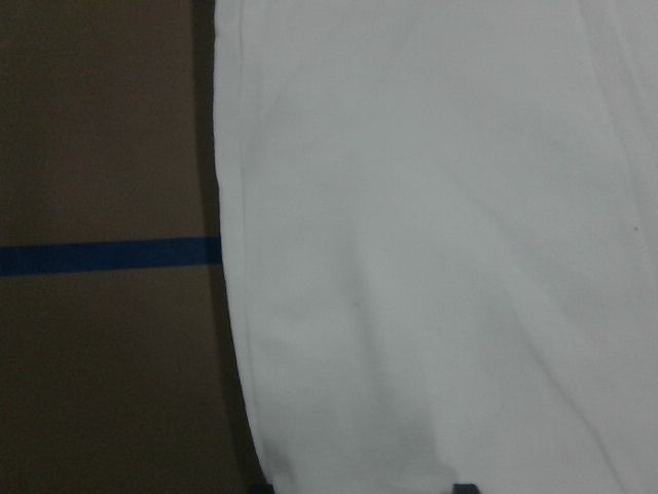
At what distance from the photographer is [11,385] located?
0.152 metres

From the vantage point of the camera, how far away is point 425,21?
196 mm

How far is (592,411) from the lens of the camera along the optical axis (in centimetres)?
17.1

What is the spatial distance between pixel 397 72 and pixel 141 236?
0.115m

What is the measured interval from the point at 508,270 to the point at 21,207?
0.567ft

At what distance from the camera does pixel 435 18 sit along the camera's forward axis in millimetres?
197

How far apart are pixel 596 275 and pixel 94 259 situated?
0.601 ft

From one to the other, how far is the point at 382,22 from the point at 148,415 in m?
0.171

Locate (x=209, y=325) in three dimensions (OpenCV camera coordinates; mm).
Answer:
(-41, 26, 164)

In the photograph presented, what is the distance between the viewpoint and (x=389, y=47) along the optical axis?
0.625 ft

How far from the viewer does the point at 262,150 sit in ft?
0.572

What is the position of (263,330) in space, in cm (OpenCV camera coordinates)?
(-2.2, 2.7, 16.0)

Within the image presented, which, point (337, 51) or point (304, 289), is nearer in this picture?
point (304, 289)

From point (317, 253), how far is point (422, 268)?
3.8cm

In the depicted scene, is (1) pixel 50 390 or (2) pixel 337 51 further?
(2) pixel 337 51

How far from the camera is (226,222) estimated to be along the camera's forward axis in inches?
6.60

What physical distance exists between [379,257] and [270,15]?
10.4cm

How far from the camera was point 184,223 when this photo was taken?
0.552 feet

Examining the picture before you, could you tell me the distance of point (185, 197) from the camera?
0.170m

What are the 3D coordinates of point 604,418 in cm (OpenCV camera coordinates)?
(9.9, 6.1, 17.1)

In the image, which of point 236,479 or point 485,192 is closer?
point 236,479
